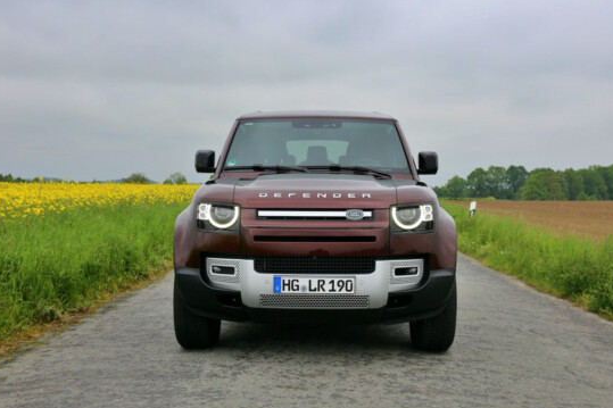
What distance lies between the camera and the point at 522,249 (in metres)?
11.5

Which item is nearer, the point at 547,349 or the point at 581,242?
the point at 547,349

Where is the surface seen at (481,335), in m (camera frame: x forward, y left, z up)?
(5.44, -1.52, -1.14)

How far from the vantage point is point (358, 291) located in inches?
166

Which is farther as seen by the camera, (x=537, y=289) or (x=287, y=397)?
(x=537, y=289)

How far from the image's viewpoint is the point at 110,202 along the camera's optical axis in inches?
626

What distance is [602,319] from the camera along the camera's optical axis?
21.3 ft

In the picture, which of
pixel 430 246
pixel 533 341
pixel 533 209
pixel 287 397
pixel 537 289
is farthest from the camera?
pixel 533 209

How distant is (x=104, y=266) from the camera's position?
25.2ft

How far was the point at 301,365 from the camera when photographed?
4386mm

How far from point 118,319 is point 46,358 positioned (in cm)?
139

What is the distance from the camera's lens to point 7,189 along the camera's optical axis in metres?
16.6

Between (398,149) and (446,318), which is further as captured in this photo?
(398,149)

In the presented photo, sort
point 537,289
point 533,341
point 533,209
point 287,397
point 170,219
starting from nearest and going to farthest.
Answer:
point 287,397, point 533,341, point 537,289, point 170,219, point 533,209

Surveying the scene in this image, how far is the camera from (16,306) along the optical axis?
5.40m

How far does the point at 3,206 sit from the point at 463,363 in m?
9.34

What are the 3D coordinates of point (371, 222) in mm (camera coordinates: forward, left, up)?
(4257, -439, -123)

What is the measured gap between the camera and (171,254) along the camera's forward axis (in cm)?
1075

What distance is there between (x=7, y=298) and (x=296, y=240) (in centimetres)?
288

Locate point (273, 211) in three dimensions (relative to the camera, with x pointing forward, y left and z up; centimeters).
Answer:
(428, 22, -5)

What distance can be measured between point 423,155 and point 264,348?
229 cm

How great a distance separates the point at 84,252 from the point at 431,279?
15.0 ft

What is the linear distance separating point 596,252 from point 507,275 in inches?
75.6
